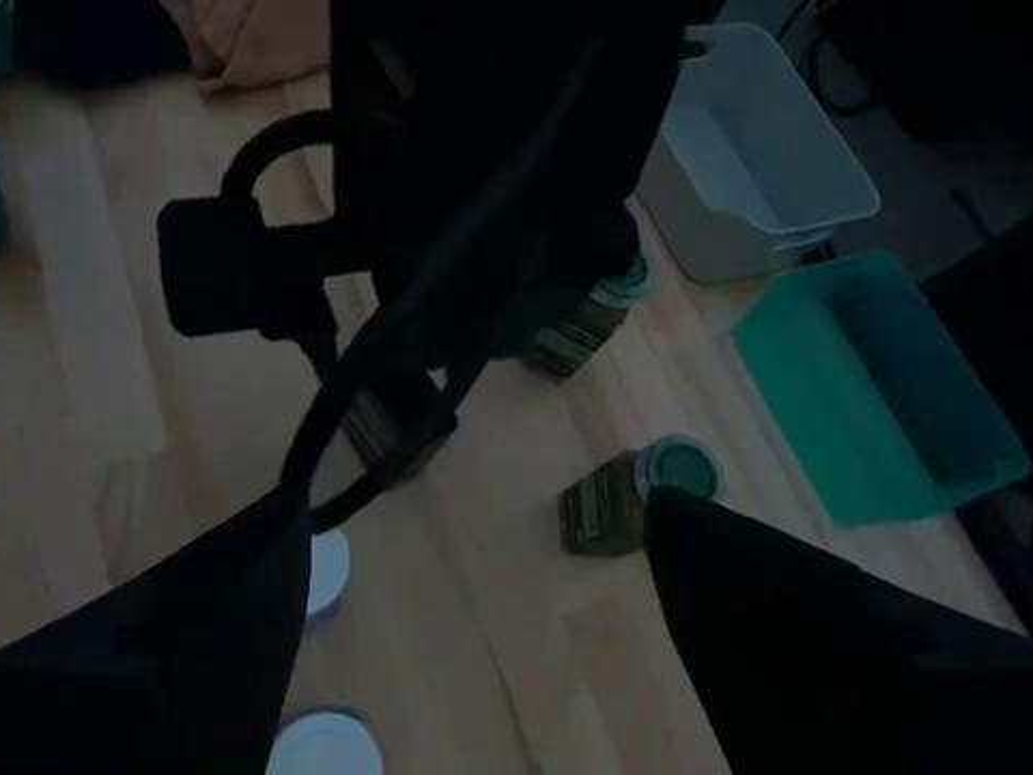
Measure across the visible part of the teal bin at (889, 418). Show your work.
Real size ≈ 13.8 cm
Edge pixels: (788, 442), (956, 346)
Apparent size = sqrt((956 - 788)^2 + (442 - 346)^2) = 193 px
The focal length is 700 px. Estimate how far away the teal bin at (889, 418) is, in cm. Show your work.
Depth = focal length * real size / apparent size = 700 * 13.8 / 193 = 50.1 cm
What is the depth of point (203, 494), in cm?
39.2
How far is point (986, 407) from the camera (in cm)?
48.9
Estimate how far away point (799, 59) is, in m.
2.192
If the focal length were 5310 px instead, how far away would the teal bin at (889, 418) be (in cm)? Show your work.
Depth = focal length * real size / apparent size = 5310 * 13.8 / 193 = 379.7 cm
